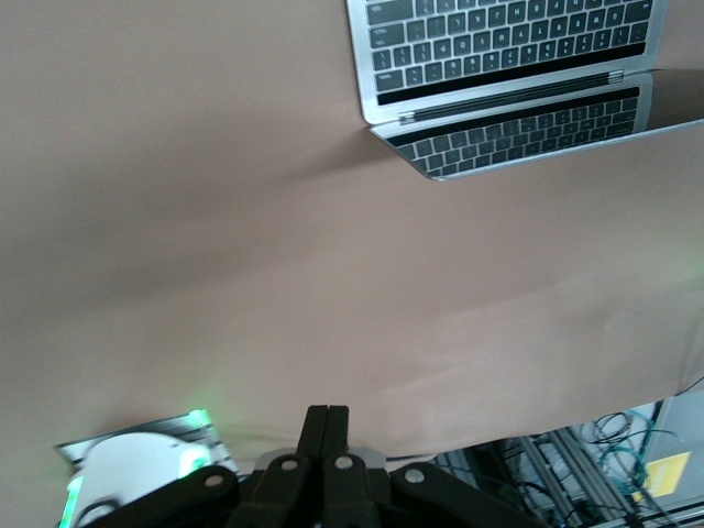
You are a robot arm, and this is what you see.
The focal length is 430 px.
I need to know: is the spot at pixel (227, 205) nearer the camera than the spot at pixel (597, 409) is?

yep

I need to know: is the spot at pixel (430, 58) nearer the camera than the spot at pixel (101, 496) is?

yep

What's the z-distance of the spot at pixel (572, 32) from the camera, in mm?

403

